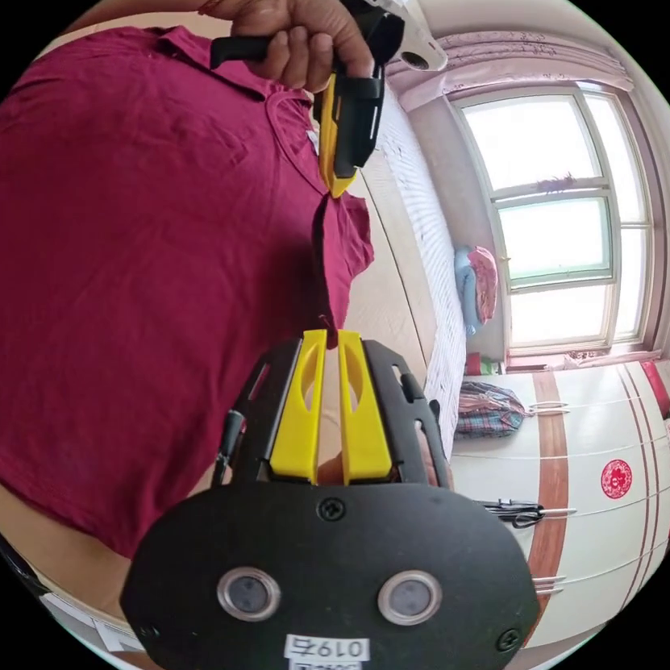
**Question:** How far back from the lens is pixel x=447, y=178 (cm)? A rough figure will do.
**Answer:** 227 centimetres.

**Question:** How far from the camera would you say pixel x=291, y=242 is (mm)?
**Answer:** Looks like 341 millimetres.

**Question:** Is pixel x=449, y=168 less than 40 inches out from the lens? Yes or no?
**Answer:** No

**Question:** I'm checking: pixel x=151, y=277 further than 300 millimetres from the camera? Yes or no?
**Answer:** No

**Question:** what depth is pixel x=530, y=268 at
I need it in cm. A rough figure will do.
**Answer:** Its depth is about 266 centimetres.

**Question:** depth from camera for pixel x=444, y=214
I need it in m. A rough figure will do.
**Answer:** It's about 2.51 metres away.

